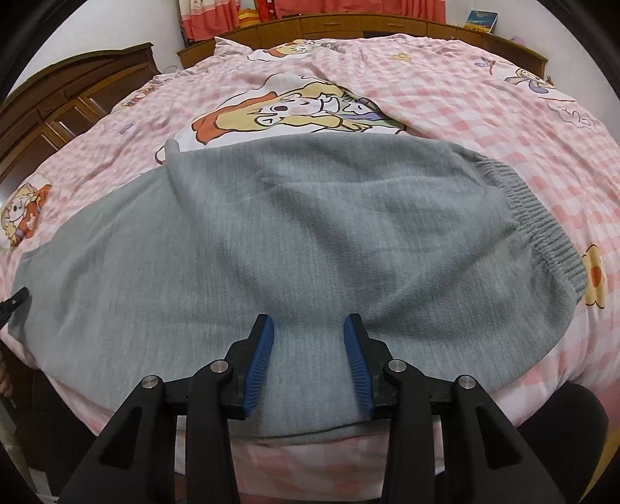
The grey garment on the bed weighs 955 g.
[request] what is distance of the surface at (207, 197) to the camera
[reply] Around 5.1in.
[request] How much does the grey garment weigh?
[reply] The grey garment weighs 955 g.
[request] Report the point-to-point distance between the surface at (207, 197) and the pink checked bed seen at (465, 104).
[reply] The distance is about 13.2in.
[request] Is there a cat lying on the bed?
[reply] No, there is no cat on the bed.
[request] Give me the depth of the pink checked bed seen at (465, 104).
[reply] Looks like 8.7in.
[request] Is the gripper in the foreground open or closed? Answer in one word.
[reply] Open
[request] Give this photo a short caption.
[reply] Grey garment on a pink checked bed
